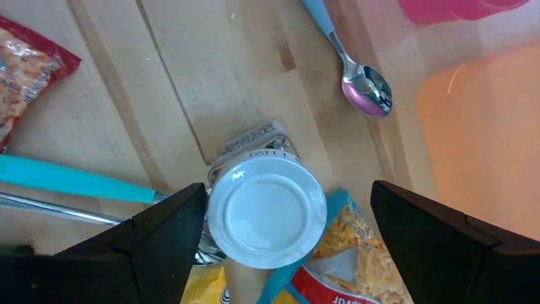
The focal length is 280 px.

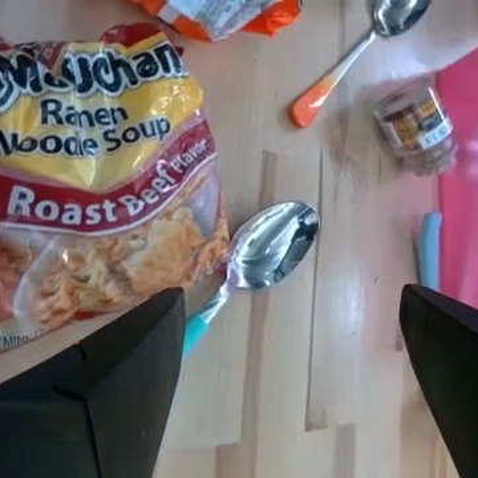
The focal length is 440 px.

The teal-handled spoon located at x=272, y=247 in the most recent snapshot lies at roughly 0.22 meters from the camera.
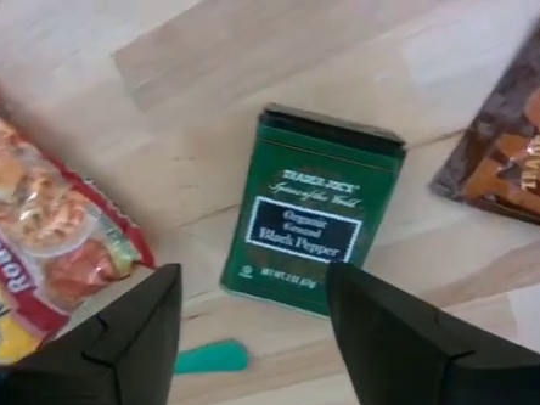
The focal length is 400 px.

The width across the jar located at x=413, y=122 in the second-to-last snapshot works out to 0.04 meters.
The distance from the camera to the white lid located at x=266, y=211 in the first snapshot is 0.10 meters.
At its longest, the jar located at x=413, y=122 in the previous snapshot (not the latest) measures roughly 0.06 meters.
